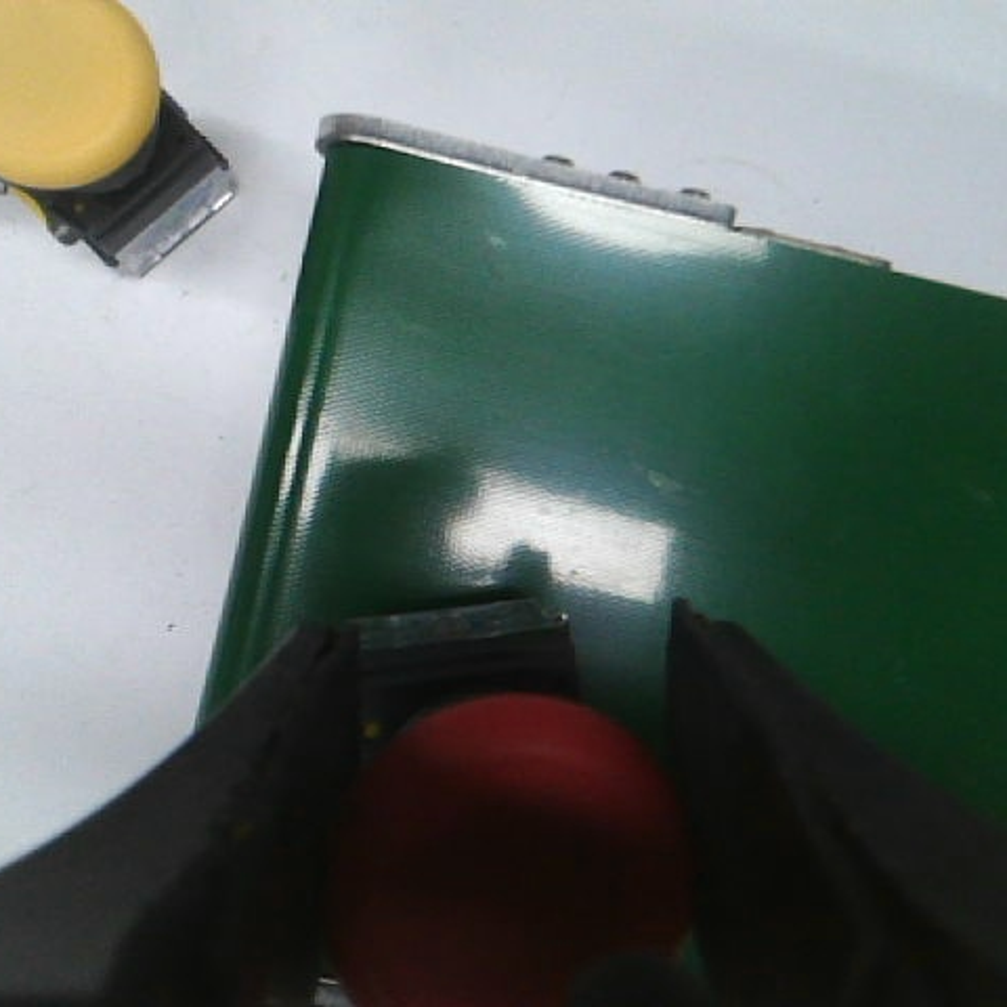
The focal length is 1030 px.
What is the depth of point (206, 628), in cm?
25.5
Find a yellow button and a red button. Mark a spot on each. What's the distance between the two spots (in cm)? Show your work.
Yellow button: pixel (49, 93), depth ≈ 18.3 cm
Red button: pixel (510, 850), depth ≈ 10.5 cm
Difference in the image plane ≈ 13.2 cm
Depth difference = 18.3 - 10.5 = 7.8 cm
Total distance = sqrt(difference in the image plane^2 + depth difference^2) = sqrt(13.2^2 + 7.8^2) = 15.3 cm
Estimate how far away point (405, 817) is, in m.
0.106
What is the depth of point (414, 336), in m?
0.192
